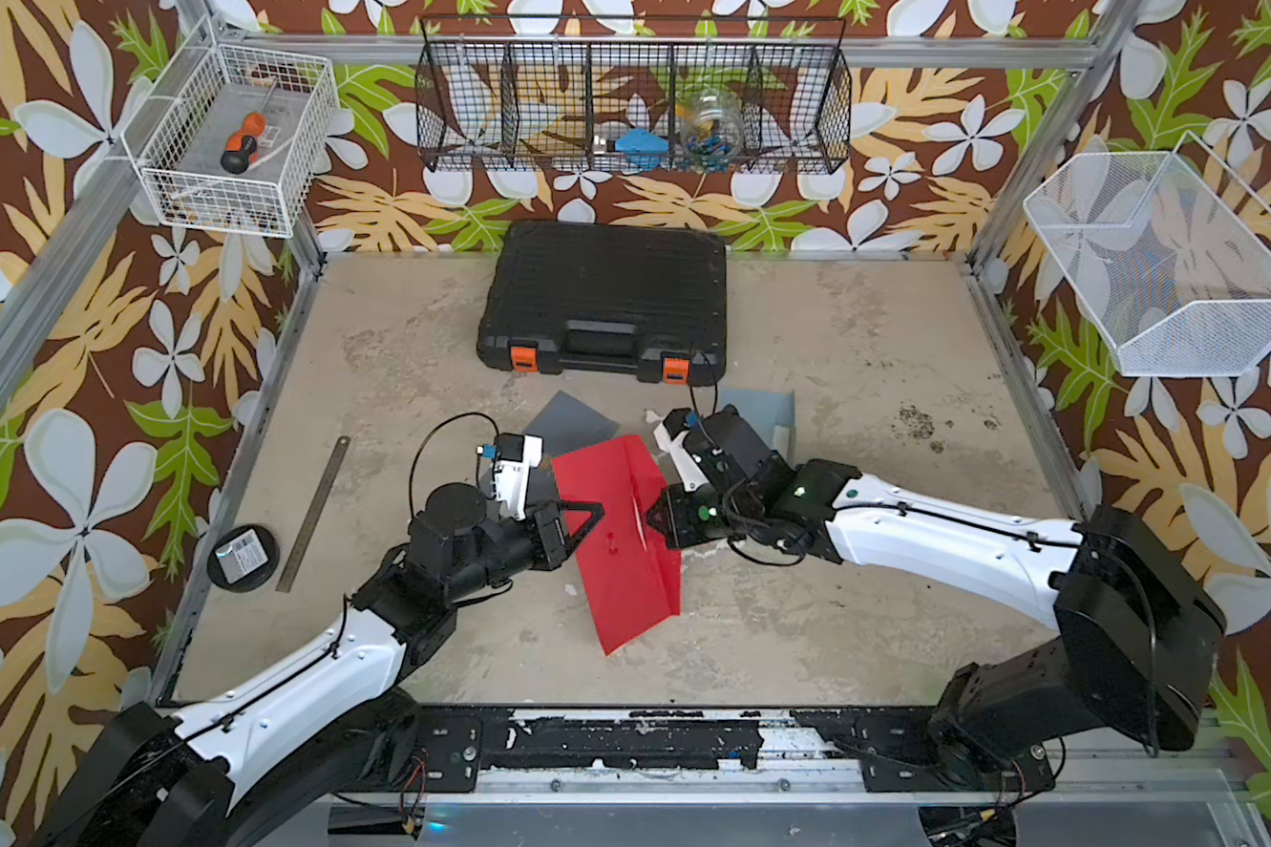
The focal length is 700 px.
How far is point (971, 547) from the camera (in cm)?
50.5
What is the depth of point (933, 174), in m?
1.144
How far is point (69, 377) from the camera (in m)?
0.708
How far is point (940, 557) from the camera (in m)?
0.521
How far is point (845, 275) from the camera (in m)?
1.215
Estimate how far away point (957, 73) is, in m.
1.003
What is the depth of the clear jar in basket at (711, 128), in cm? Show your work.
Actual size ~ 11.9 cm
Edge pixels: (711, 85), (711, 172)
Size in the image = 172 - 85 = 87 px
Depth = focal length * actual size / size in the image = 700 * 11.9 / 87 = 95.7 cm
